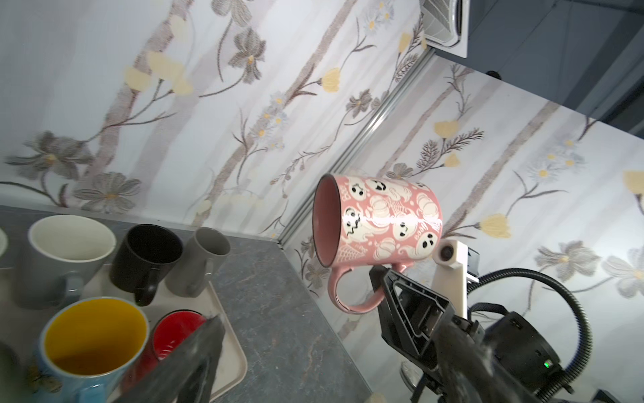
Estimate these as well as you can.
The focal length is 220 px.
The sideways correction needed to align the end effector with the blue butterfly mug at column 92, row 340 is 26 cm left.
Moving straight along its axis, the tool tip reaches the level of the blue butterfly mug at column 92, row 340 after 10 cm.
The side offset from the fingertips to the red mug at column 177, row 325 works out to 22 cm left.
Relative to my fingers, the black mug at column 151, row 249 is on my left.
